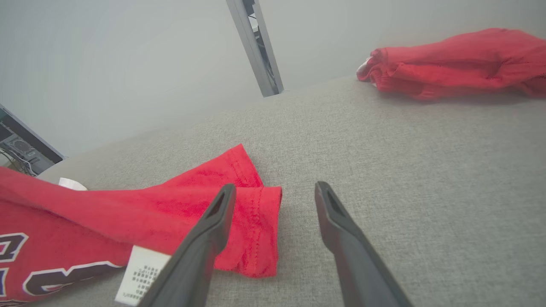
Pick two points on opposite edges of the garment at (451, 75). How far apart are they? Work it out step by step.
Actual size: about 5.4 cm
Edge pixels: (450, 37), (452, 96)
Size in pixels = sqrt((452 - 450)^2 + (96 - 37)^2) = 59 px
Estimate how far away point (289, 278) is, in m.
0.133
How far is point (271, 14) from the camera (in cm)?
50.8
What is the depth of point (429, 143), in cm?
17.2
